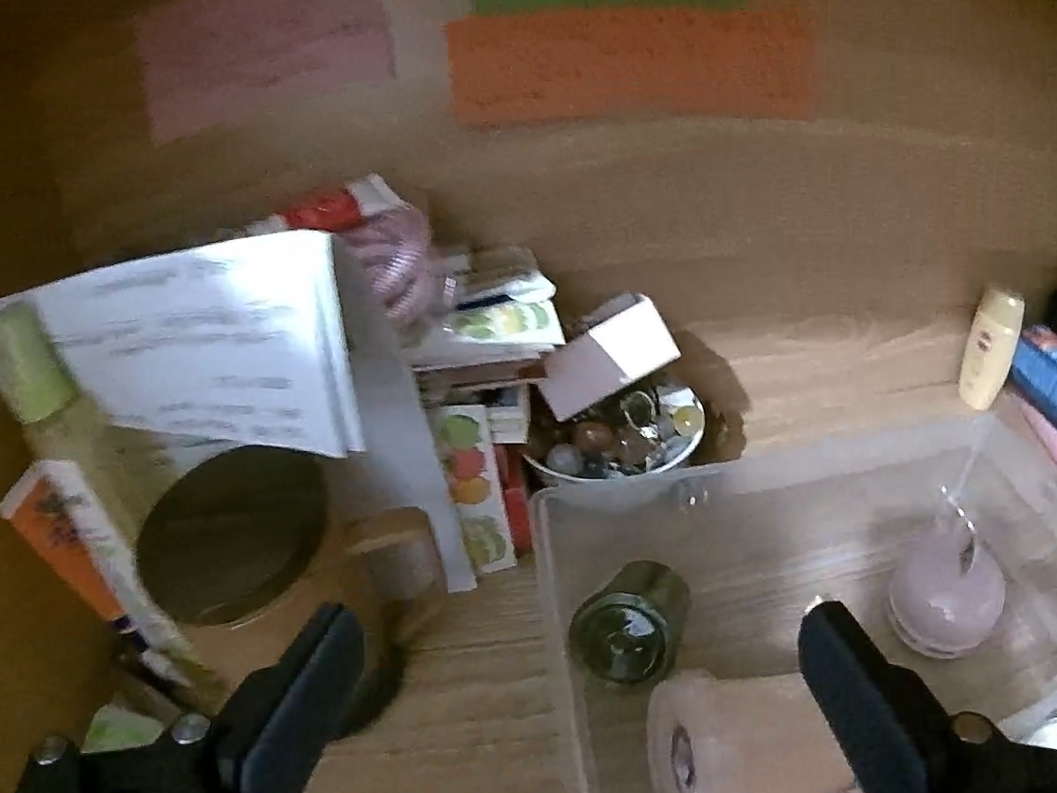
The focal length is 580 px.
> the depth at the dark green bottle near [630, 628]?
approx. 0.201m
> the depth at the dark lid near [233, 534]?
approx. 0.184m
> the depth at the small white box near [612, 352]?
approx. 0.283m
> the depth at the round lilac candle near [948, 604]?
approx. 0.221m
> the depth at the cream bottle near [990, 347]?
approx. 0.357m
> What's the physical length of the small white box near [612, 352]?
approx. 0.070m
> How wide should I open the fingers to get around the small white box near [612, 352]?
approx. 0.034m
